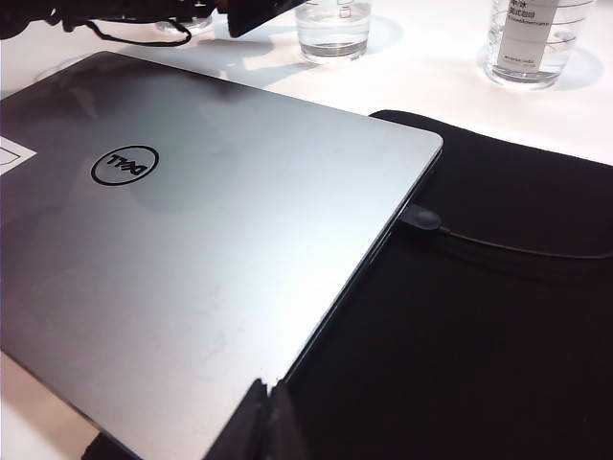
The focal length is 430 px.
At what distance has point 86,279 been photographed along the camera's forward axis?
0.203 m

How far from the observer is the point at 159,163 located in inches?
10.40

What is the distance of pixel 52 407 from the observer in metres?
0.182

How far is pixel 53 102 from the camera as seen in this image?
0.329 meters

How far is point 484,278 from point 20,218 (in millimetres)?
245

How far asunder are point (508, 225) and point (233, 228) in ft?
0.486

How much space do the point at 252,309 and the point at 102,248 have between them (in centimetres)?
8.7

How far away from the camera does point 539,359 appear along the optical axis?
0.184 metres

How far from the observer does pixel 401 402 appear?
17.3cm

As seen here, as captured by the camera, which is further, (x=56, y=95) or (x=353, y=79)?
(x=353, y=79)

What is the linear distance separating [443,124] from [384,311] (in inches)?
6.63

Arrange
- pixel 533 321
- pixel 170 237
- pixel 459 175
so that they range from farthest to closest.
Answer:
pixel 459 175 → pixel 170 237 → pixel 533 321

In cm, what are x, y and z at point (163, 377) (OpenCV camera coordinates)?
(-5.6, 5.6, 16.6)

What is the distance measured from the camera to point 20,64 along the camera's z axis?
43.4 centimetres

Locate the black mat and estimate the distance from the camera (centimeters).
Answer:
(479, 317), 19.9 centimeters

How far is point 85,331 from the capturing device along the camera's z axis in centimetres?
18.3

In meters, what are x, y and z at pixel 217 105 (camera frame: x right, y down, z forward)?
(-0.067, -0.087, 0.311)

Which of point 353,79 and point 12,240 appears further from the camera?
point 353,79
